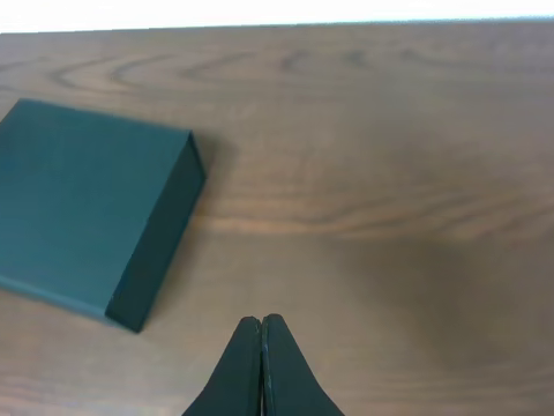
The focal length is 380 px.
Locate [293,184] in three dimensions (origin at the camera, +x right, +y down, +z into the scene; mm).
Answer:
(18, -27, 422)

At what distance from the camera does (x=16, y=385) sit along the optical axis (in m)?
0.321

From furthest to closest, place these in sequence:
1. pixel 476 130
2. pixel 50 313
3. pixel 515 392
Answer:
pixel 476 130, pixel 50 313, pixel 515 392

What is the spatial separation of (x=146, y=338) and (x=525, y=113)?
0.499m

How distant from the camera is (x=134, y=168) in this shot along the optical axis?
0.334 metres

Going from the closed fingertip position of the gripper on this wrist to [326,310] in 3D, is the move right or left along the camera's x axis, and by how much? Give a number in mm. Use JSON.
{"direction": "right", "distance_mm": 51}

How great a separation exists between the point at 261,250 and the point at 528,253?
10.29 inches

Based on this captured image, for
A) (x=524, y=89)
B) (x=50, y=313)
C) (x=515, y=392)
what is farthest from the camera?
(x=524, y=89)

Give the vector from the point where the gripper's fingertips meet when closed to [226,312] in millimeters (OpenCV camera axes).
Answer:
(-42, 64, 257)

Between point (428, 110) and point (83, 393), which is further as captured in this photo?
point (428, 110)

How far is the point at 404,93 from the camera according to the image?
0.487 meters

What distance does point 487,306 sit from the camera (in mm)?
352

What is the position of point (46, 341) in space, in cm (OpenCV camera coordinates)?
(-21.7, 12.6, 33.9)

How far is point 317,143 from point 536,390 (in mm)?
309

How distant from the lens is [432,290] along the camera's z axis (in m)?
0.360

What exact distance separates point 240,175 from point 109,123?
149 mm

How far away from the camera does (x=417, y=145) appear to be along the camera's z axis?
1.461 ft

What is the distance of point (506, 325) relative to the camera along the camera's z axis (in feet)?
1.129

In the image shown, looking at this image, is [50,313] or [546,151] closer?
[50,313]

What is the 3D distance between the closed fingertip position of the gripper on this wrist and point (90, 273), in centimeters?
23.8

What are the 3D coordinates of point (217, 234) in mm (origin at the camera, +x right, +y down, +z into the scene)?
(-63, 27, 393)

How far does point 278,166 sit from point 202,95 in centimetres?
15.6

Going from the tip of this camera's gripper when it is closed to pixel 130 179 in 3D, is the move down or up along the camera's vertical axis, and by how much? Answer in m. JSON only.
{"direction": "up", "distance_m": 0.060}

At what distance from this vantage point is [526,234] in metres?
0.388

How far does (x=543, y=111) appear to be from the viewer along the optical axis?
1.534ft

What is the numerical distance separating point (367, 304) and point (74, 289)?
9.97 inches

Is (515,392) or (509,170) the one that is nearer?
(515,392)
